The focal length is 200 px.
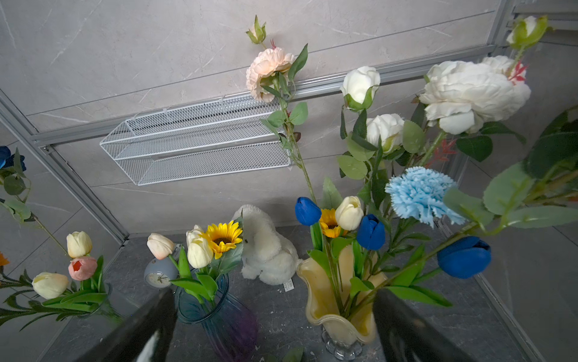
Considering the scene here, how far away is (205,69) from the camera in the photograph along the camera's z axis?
472 millimetres

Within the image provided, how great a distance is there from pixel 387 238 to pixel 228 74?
452 millimetres

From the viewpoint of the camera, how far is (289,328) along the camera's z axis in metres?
0.48

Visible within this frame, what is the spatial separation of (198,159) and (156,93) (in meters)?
0.18

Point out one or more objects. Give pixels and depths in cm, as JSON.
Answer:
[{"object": "cream vase", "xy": [315, 300], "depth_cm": 31.0}]

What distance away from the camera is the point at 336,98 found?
0.49 metres

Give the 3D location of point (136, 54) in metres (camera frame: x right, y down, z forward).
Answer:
(-0.327, -0.272, 0.465)

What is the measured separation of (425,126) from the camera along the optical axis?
27.1 cm

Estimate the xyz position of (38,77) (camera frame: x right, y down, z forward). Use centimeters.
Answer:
(-61.5, -24.8, 51.7)

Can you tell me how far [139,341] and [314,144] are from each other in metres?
0.54

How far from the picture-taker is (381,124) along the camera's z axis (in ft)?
0.96

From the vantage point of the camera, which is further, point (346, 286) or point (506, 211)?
point (346, 286)

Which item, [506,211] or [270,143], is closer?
[506,211]

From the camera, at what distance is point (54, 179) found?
0.66 m

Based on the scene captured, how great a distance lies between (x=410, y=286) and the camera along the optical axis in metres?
0.26

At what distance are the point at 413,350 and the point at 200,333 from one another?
1.904 ft

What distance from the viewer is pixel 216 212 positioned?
73.9 cm
